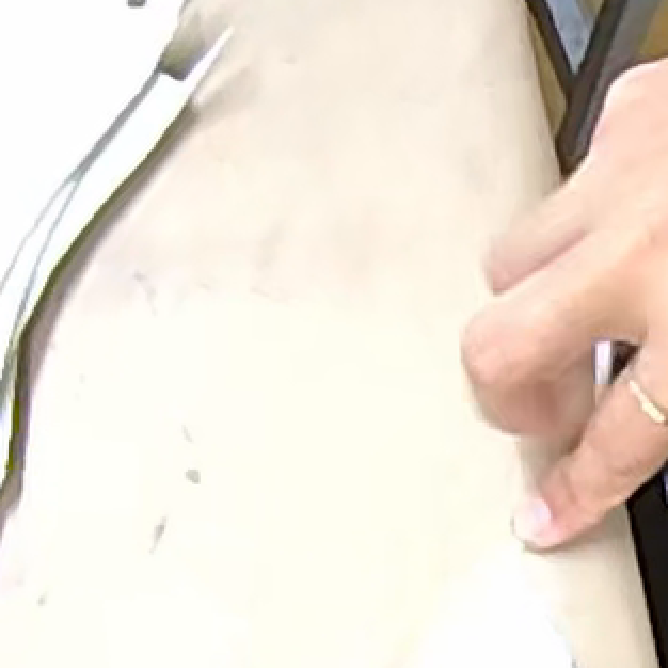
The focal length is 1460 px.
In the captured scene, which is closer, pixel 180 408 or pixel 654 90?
pixel 654 90

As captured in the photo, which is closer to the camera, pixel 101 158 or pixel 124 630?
pixel 124 630

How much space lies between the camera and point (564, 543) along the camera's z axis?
346 millimetres

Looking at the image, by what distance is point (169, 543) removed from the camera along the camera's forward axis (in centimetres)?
35.5

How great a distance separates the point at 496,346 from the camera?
30.9cm

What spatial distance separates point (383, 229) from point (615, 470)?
0.094 metres

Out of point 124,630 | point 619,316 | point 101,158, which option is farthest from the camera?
point 101,158

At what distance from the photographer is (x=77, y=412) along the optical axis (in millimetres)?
365

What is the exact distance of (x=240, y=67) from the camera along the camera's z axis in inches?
15.83

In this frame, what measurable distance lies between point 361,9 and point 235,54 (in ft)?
0.125

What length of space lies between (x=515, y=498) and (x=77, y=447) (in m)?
0.108

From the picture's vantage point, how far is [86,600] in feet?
1.148

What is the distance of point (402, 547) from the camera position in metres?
0.355

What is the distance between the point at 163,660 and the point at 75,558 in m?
0.033

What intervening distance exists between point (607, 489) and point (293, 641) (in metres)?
0.082

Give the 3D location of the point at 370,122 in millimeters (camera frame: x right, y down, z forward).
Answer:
(10, -57, 394)

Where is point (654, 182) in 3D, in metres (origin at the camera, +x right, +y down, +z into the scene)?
(0.067, -0.032, 0.305)

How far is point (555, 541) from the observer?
0.347 meters

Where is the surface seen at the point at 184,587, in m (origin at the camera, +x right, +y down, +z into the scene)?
(-0.036, 0.060, 0.351)

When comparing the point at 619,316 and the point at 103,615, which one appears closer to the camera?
the point at 619,316

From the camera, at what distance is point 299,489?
361mm

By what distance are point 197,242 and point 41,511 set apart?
7.9cm

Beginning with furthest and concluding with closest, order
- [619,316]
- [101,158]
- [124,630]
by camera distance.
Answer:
[101,158], [124,630], [619,316]
